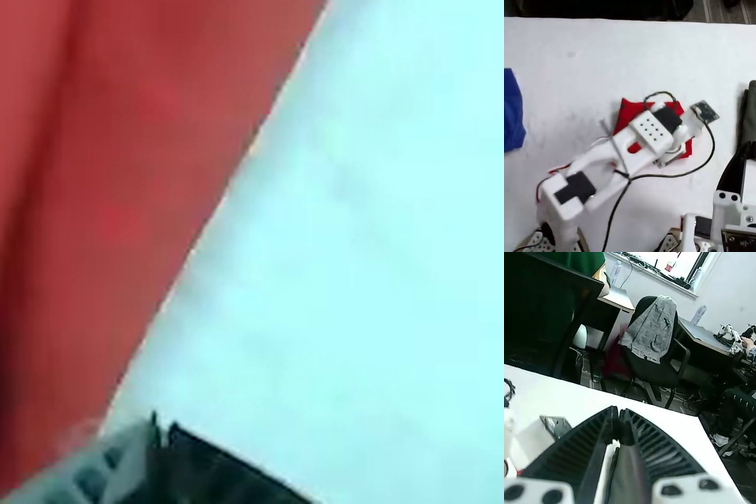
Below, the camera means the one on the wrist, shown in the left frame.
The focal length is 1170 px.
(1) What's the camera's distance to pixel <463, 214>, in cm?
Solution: 17.1 centimeters
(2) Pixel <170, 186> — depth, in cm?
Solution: 15.8 centimeters
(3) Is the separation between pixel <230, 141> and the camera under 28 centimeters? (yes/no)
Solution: yes
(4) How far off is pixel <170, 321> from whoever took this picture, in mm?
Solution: 178 millimeters
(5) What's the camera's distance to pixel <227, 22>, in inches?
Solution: 6.1 inches
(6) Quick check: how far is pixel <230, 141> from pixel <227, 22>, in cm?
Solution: 1.6 centimeters
